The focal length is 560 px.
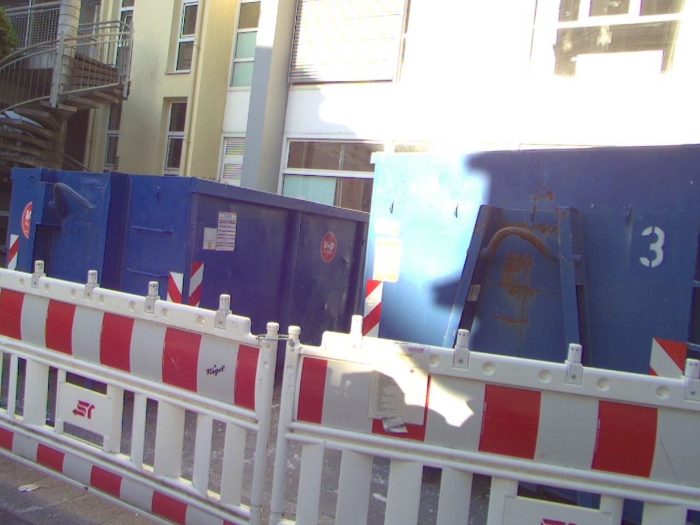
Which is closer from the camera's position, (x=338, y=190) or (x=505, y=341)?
(x=505, y=341)

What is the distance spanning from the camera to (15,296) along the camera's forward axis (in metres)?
8.60

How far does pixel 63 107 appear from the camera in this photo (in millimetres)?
9039

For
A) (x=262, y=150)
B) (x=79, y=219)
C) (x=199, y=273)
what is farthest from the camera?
(x=262, y=150)

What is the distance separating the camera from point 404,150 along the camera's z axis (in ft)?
39.0

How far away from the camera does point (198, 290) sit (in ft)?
13.3

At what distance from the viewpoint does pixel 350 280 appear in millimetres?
5996

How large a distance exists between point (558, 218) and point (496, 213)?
0.34 m

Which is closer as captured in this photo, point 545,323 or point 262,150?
point 545,323

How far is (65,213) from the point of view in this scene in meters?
4.60

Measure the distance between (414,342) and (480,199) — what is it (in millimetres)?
1023

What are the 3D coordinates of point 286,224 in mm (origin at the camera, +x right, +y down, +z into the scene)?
(-565, -320, 4905)

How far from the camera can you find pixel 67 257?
456 cm

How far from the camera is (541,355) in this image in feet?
11.2

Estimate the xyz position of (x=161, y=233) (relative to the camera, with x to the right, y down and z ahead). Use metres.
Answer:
(-1.35, -0.20, 3.89)

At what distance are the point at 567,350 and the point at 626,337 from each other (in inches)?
11.8

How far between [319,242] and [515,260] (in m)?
2.29

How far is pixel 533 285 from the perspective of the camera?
345cm

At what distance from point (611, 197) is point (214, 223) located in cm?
259

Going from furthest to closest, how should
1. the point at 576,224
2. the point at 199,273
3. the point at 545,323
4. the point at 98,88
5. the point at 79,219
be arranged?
the point at 98,88, the point at 79,219, the point at 199,273, the point at 545,323, the point at 576,224

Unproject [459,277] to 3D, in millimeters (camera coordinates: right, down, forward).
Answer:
(695, 94, 3732)

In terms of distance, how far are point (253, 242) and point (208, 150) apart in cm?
802

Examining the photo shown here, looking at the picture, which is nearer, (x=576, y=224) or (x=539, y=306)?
(x=576, y=224)
